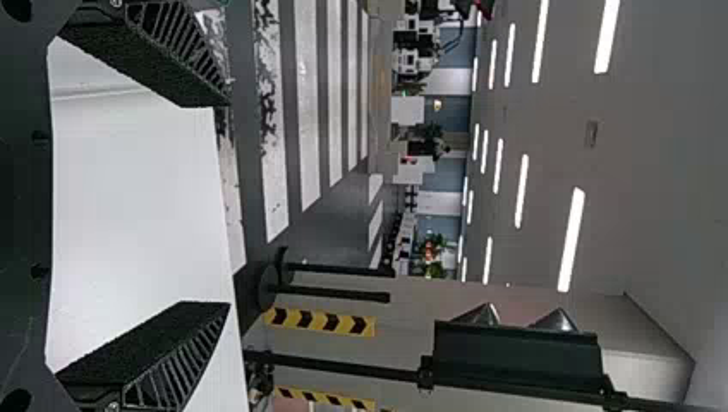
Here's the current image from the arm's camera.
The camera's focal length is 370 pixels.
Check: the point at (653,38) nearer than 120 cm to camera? no
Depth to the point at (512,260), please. Its depth is about 666 cm.
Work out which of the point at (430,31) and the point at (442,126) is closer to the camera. Should be the point at (430,31).
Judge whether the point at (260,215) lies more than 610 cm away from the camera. no
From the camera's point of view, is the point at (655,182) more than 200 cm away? yes
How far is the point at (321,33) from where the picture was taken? Depth: 359 cm.
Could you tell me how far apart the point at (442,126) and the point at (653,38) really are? 1063 cm
